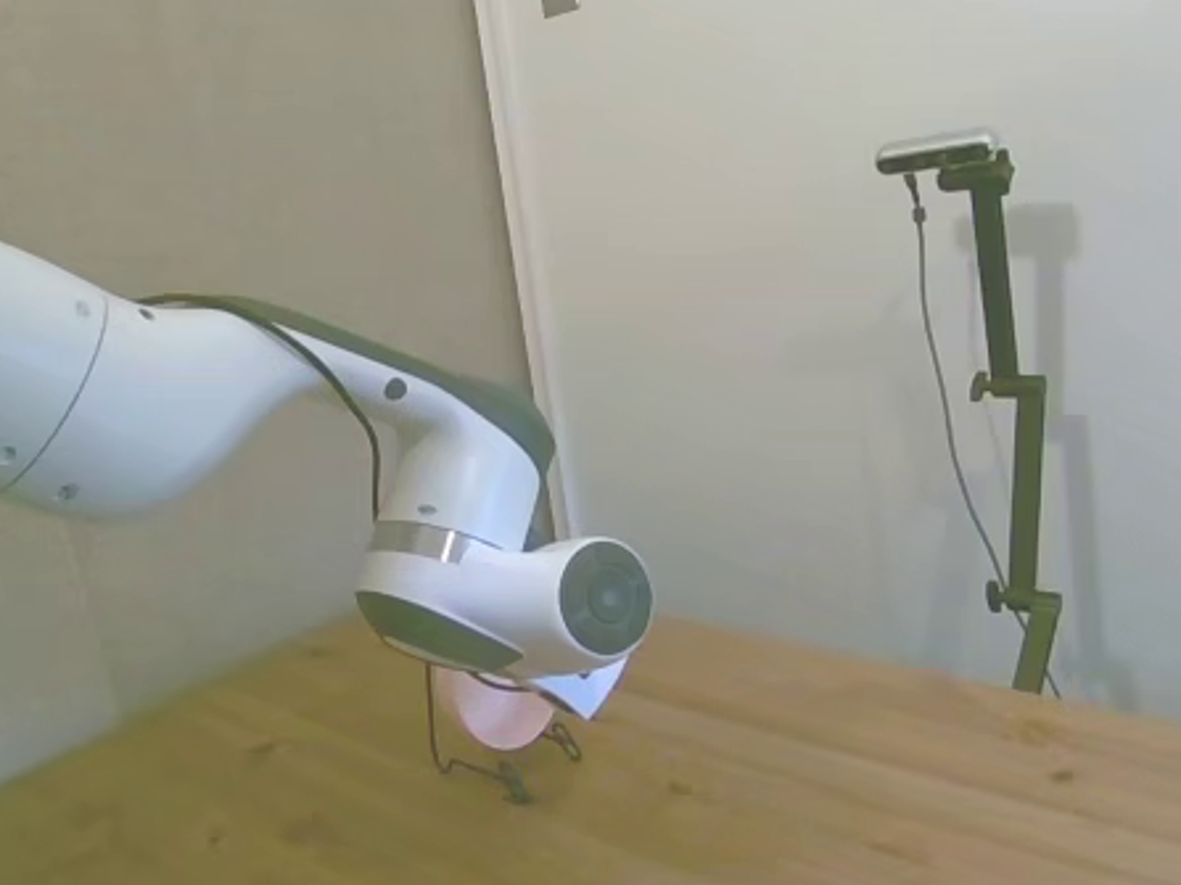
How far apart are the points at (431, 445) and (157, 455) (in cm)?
19.2
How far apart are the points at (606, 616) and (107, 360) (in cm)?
30.4
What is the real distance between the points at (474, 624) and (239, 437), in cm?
18.1
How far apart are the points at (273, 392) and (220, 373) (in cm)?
3.6
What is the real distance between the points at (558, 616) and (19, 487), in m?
0.286
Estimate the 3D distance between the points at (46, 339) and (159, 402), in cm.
5.5
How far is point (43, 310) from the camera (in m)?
0.443
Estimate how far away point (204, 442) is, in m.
0.499
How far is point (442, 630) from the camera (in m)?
0.616
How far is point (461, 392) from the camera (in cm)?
64.1
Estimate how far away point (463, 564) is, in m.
0.618
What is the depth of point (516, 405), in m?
0.656
